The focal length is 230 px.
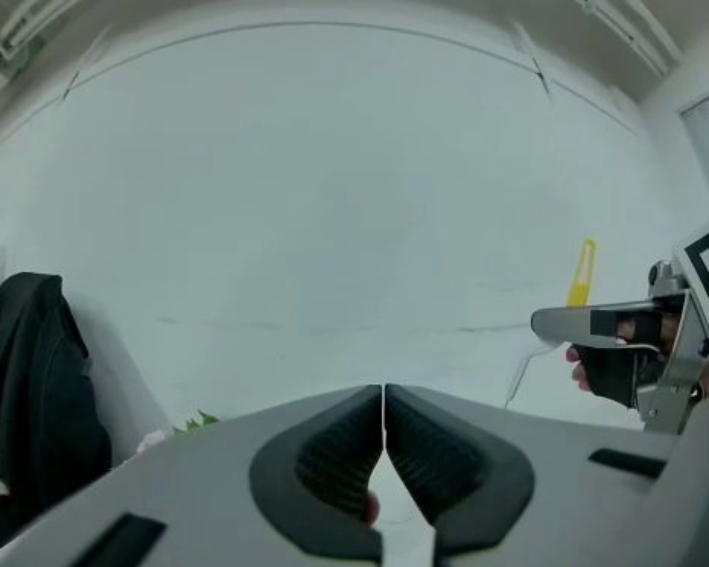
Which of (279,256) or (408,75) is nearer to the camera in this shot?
(279,256)

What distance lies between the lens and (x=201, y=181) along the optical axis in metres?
0.556

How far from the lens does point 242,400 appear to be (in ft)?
1.688

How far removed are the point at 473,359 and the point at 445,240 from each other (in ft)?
1.048

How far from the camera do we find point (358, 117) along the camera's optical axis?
1.906 feet

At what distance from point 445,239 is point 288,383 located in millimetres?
525

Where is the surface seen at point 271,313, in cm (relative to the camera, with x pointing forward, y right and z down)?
(53.1, -19.5, 7.2)

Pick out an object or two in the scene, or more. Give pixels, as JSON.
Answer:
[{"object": "brush handle", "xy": [586, 271]}]

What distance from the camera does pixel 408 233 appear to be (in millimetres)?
552

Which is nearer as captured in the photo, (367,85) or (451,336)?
(451,336)

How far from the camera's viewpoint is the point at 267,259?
54.1 centimetres

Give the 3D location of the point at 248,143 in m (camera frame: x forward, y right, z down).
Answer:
(0.566, -0.307, -0.388)

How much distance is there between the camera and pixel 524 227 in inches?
22.24

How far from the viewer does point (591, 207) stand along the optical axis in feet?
1.921

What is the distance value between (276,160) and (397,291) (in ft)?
1.544

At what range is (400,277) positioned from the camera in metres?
0.542

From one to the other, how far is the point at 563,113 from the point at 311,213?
119.5 cm
